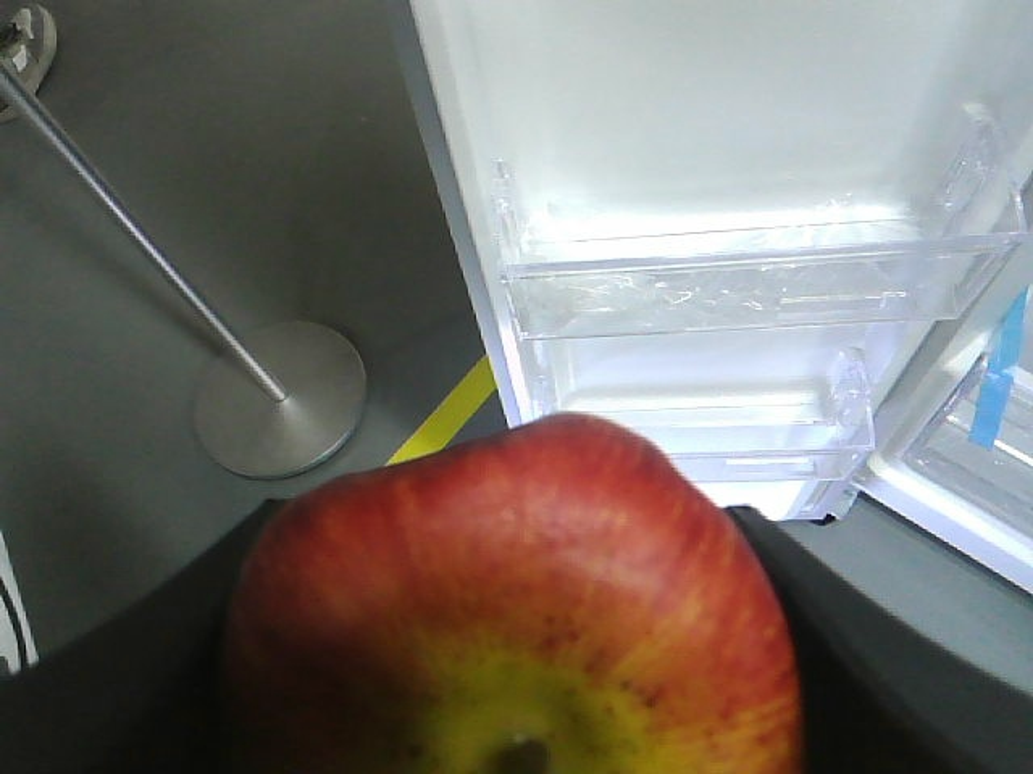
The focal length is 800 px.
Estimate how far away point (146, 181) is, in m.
1.575
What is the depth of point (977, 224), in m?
0.450
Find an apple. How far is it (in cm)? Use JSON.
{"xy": [517, 621], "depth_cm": 8.1}
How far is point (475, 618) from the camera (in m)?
0.080
